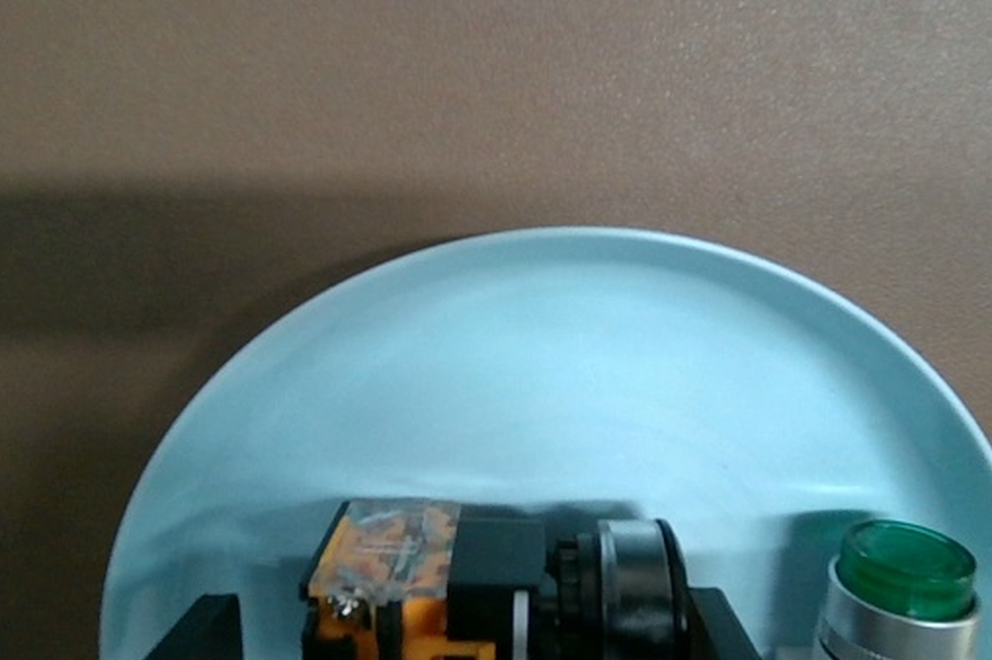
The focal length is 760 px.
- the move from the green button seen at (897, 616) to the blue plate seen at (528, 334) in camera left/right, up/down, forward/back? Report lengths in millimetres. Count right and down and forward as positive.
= -68, -52, +9
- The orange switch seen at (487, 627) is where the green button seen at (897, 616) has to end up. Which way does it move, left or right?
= left
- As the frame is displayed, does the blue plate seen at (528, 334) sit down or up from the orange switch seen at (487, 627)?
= up
